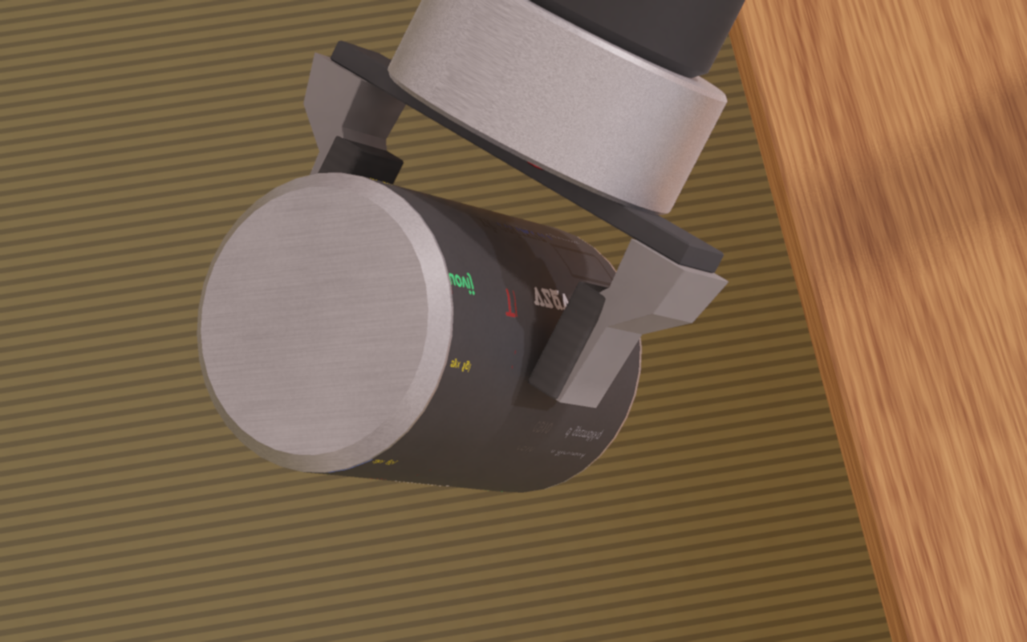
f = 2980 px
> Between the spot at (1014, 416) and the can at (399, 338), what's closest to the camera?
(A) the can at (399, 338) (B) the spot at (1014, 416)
(A)
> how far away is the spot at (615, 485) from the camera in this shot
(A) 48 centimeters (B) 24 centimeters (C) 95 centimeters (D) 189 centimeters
(D)
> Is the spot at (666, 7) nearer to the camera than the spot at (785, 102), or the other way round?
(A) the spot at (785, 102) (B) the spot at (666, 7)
(B)
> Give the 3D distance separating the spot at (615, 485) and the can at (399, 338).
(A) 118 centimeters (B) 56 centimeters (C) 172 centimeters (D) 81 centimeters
(A)
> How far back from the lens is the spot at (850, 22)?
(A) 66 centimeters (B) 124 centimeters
(B)
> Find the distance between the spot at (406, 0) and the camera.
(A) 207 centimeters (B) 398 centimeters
(A)
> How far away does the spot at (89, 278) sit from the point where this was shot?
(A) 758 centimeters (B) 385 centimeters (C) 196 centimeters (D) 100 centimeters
(C)
